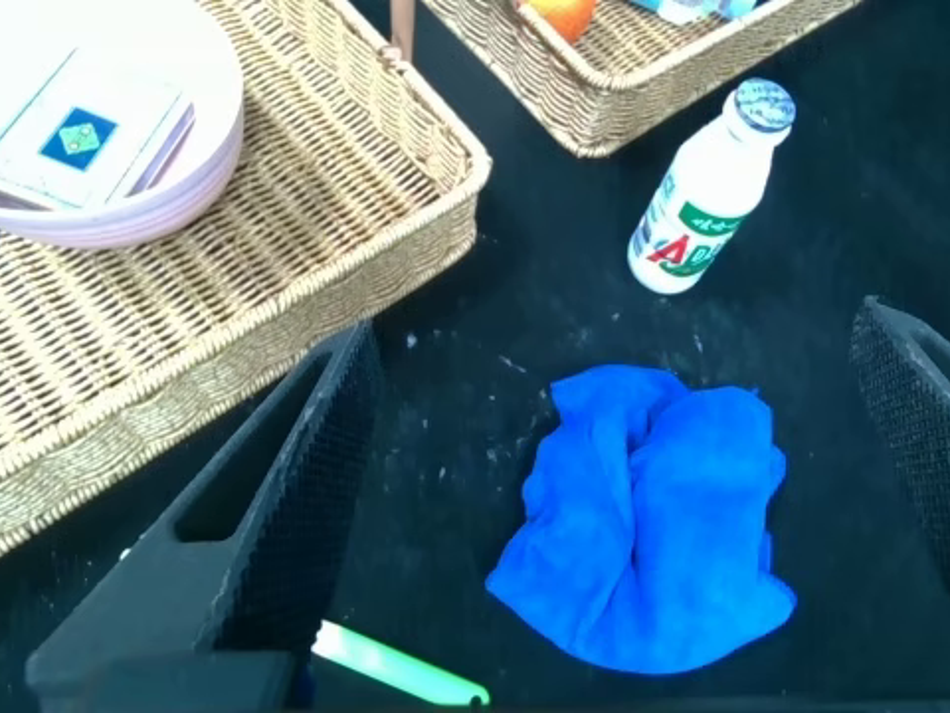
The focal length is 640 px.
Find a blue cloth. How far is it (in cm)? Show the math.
Position in the image: (630, 573)
Opposite edges: (615, 668), (709, 391)
Span in the image = √((709 − 615)² + (668 − 391)²) = 293 px
Physical span ≈ 14.5 cm
Distance = focal length × physical span ÷ span in the image = 640 × 14.5 ÷ 293 = 31.7 cm
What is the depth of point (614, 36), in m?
0.499
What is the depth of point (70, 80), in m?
0.325
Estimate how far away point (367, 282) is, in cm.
33.2
